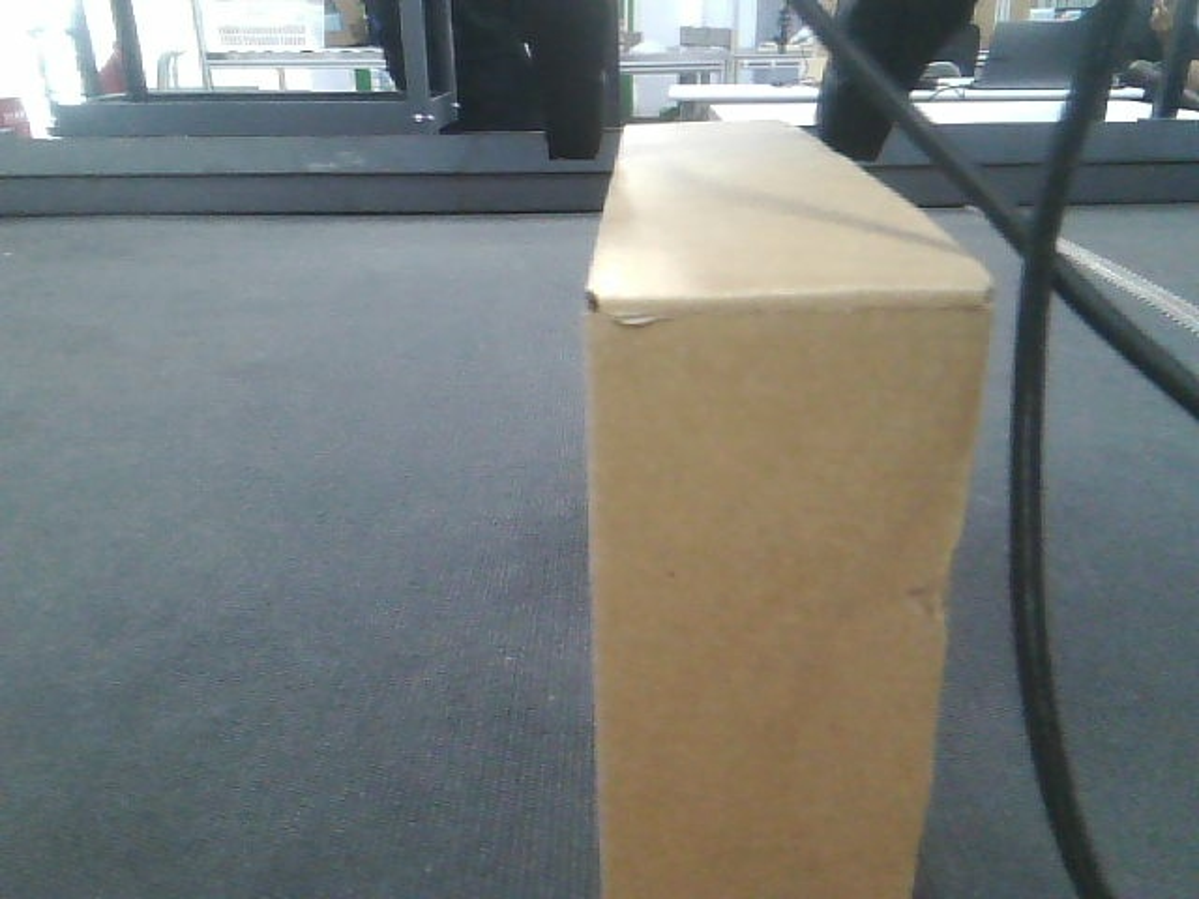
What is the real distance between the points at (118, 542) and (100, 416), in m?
0.162
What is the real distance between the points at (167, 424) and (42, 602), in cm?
17.7
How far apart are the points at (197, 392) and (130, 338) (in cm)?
14.0
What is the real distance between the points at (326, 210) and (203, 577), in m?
0.712
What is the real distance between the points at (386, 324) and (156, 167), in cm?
49.2
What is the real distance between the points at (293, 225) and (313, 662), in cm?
78.2
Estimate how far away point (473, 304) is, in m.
0.695
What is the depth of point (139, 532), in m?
0.388
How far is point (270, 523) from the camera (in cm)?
38.9
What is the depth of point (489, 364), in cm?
57.7
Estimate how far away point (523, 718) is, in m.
0.275
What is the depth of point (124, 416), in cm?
50.8
